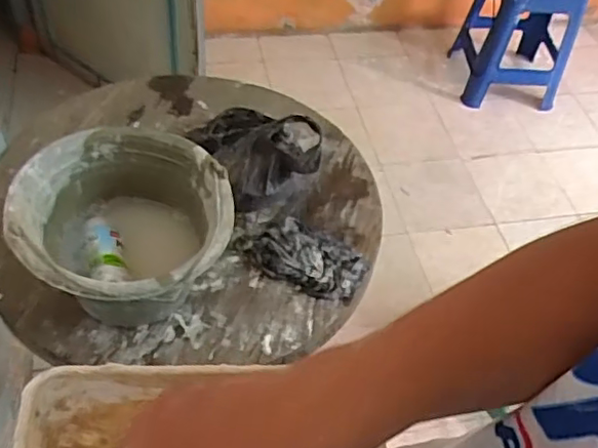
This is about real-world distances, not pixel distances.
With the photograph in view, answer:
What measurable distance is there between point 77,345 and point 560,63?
212.9cm

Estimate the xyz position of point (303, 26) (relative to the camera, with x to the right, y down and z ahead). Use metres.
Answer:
(0.018, -0.883, 2.734)

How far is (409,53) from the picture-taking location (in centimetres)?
258.3

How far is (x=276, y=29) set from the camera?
2.668m

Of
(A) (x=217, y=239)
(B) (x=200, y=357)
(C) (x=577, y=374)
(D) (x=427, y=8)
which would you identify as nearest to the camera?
(C) (x=577, y=374)

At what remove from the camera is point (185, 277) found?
65.6 centimetres

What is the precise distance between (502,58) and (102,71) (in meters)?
1.540

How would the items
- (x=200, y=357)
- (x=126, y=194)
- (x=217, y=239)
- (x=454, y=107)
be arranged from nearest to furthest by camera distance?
(x=217, y=239), (x=200, y=357), (x=126, y=194), (x=454, y=107)

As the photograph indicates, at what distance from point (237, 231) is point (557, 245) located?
0.603m

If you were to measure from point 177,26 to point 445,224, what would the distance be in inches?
40.17

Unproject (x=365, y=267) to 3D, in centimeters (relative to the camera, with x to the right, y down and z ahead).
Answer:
(9.4, 6.0, 86.1)

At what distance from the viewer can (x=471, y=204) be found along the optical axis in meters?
2.086

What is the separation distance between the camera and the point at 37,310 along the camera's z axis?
80.1cm

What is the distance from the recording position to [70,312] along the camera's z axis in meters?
0.804

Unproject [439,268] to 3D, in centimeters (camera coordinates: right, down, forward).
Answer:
(44.1, 13.8, 192.1)

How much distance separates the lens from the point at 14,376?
1358mm

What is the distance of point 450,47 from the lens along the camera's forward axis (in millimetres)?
2619

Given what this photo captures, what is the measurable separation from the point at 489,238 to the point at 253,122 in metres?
1.238

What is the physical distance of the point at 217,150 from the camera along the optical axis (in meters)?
0.925

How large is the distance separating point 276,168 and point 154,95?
0.339 m

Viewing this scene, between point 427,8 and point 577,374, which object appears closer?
point 577,374

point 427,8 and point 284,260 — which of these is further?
point 427,8

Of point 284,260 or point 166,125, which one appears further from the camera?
point 166,125
